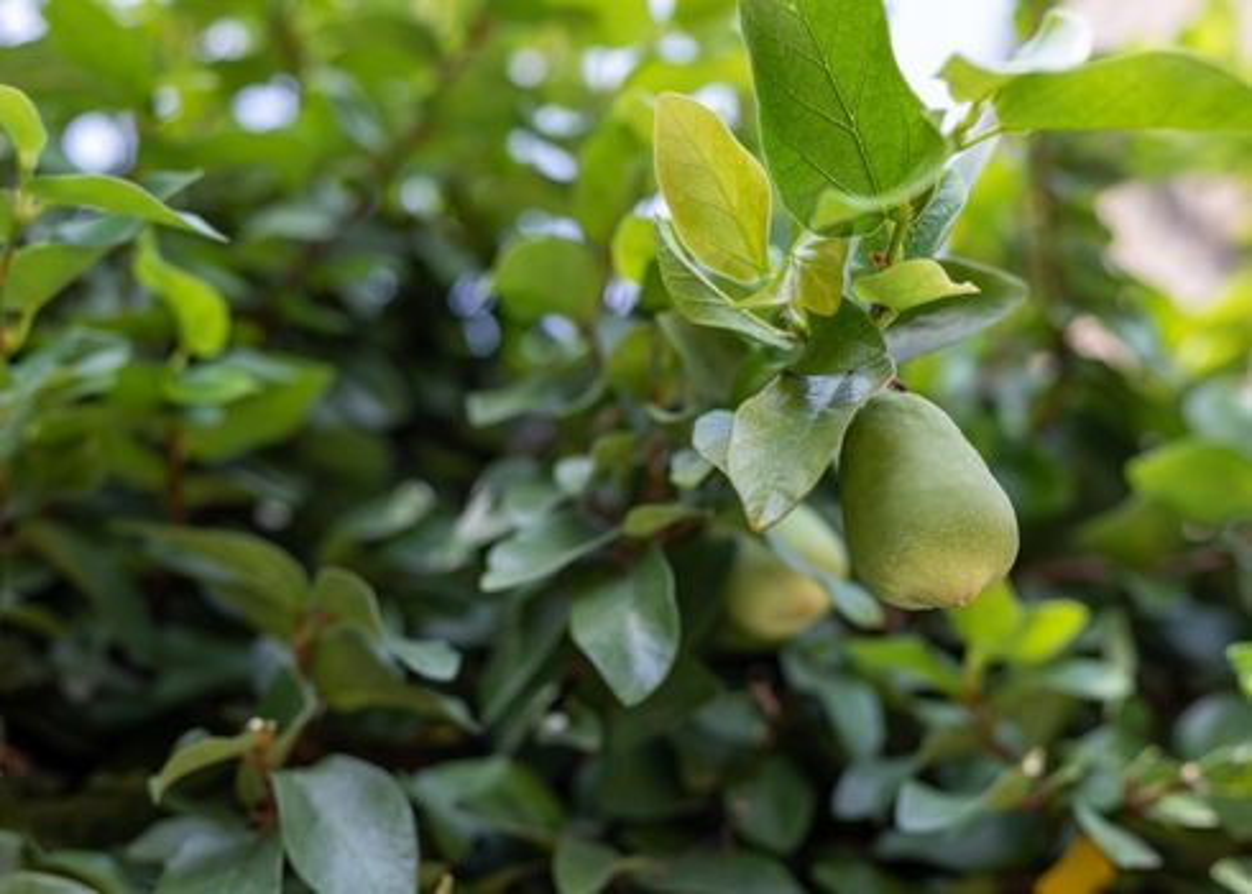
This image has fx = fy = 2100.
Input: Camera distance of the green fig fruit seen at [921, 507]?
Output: About 0.549 m.
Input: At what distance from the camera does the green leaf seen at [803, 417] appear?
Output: About 0.562 m.
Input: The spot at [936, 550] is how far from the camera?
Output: About 0.549 m.
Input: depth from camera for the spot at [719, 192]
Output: About 0.570 m.
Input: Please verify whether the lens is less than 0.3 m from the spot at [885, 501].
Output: No.
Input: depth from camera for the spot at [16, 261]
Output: About 0.637 m.
